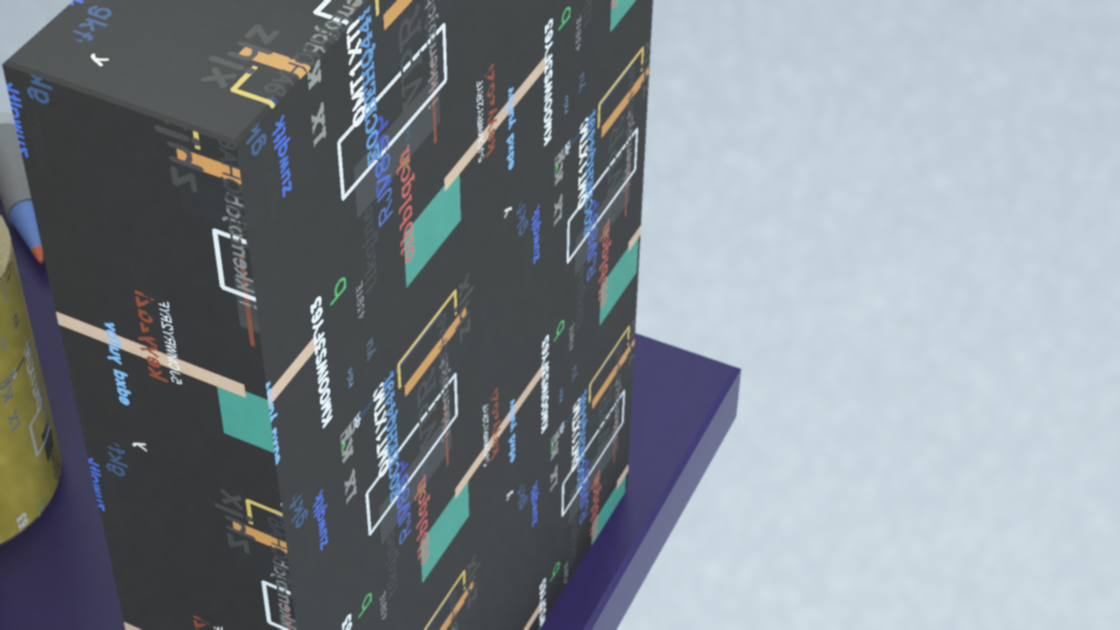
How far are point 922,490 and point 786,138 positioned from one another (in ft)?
1.62

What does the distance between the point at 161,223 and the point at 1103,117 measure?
1.96 meters

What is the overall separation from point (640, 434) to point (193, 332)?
32.8 centimetres

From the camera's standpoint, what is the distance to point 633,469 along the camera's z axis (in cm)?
72.8

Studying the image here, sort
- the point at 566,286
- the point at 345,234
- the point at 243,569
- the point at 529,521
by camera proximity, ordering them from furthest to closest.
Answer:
1. the point at 529,521
2. the point at 566,286
3. the point at 243,569
4. the point at 345,234

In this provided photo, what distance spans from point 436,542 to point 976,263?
5.206ft

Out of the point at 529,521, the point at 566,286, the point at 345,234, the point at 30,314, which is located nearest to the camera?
the point at 345,234

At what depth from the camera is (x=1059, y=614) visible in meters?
1.77

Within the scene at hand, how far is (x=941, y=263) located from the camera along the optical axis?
6.816 feet

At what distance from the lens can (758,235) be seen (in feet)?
6.90

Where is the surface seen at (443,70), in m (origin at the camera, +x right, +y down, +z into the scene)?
(-0.026, -0.054, 0.462)

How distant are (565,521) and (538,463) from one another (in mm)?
52

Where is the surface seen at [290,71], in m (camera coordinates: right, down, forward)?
(-0.052, -0.047, 0.401)

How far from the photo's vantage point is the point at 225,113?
392 mm

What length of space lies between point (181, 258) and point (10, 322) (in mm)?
254

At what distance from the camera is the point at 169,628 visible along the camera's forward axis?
1.699ft

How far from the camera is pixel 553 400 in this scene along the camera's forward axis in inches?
24.10

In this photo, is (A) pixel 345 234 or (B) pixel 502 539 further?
(B) pixel 502 539

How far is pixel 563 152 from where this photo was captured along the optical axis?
1.807ft

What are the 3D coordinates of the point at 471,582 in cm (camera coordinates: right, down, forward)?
(-2.5, 7.6, 59.8)

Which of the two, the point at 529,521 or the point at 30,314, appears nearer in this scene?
the point at 529,521

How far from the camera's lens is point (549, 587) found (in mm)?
673
